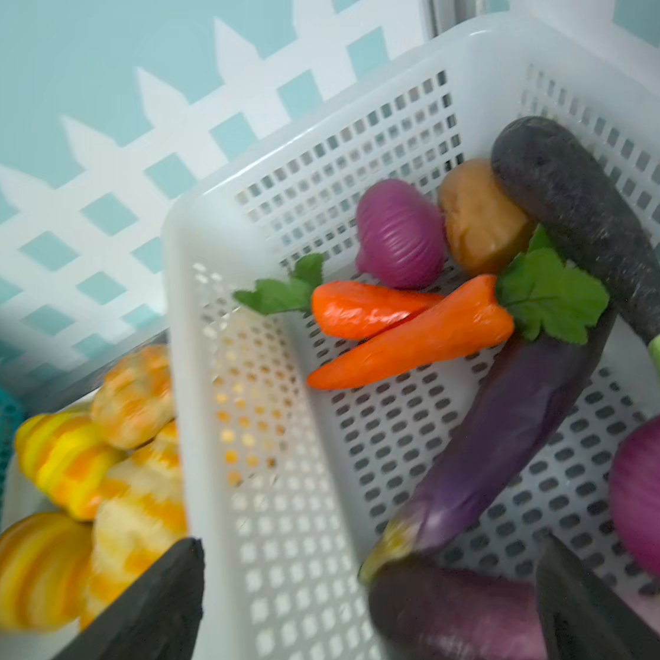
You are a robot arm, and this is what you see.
Prompt: For alignment with the white basket at column 175, row 276, would you move the gripper left or right?
Response: left

Prompt: How much does the wrist need to advance for the fingertips to be even with the white basket at column 175, row 276? (in m) Digits only.
Response: 0.168

